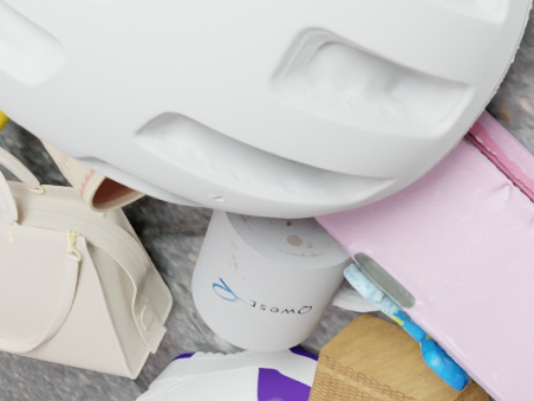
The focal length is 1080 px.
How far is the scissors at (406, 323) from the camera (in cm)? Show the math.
Edges: (346, 266), (465, 386)
Actual size across the line of sight: about 9.1 cm
Size in pixels = sqrt((465 - 346)^2 + (386 - 266)^2) = 169 px
Distance from the camera = focal length * actual size / size in pixels = 1080 * 9.1 / 169 = 58.2 cm
